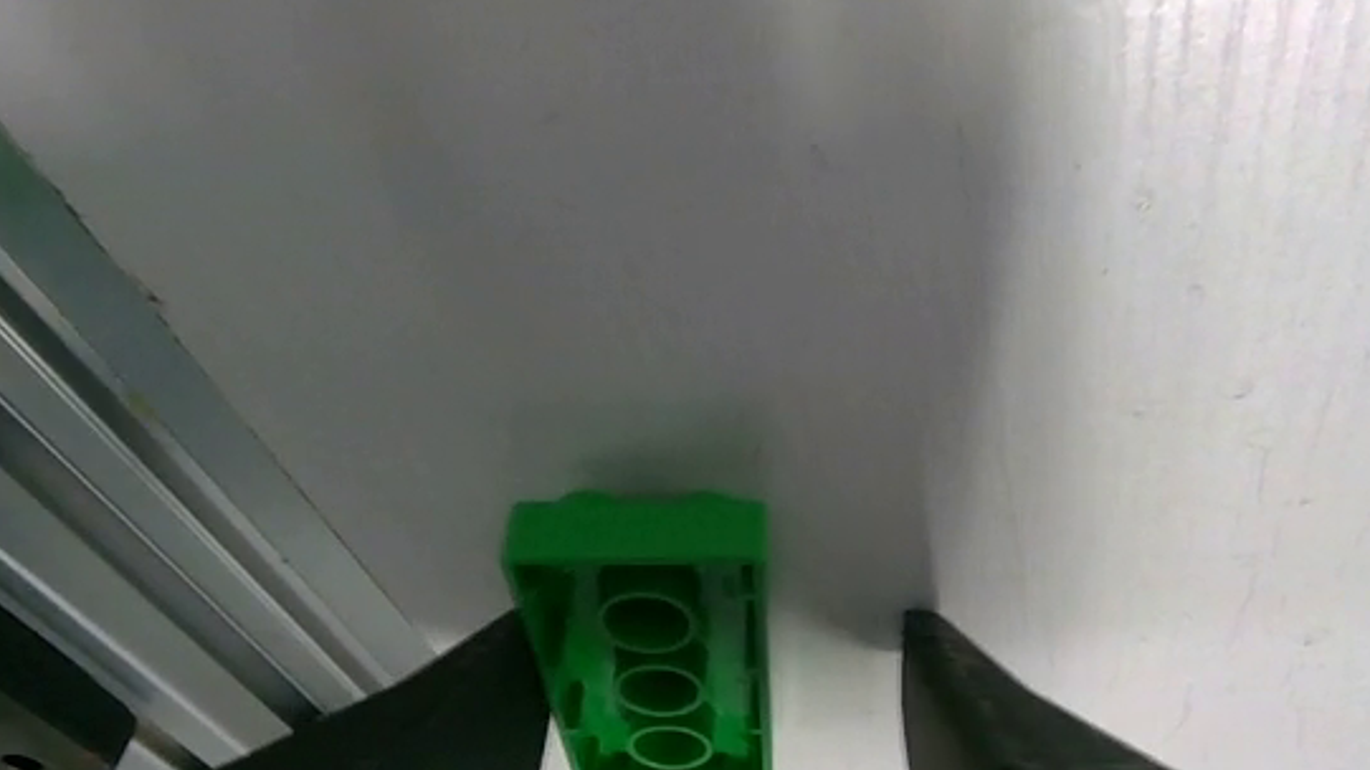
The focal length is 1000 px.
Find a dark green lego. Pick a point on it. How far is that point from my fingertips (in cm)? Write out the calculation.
Where the fingertips would meet: pixel (722, 630), depth ≈ 14.9 cm
Dark green lego: pixel (647, 649), depth ≈ 13.0 cm
Forward = object depth - fingertip depth = 13.0 - 14.9 = -1.9 cm
Right of the fingertips ≈ -0.9 cm
Down from the fingertips ≈ 0.0 cm
Straight-line distance = sqrt(forward^2 + right^2 + down^2) = sqrt((-1.9)^2 + (-0.9)^2 + 0.0^2) = 2.1 cm
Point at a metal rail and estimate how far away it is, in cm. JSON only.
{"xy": [120, 459], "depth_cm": 13.8}
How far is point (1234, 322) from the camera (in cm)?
10.6
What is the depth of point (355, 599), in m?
0.17
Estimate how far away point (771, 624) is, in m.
0.15
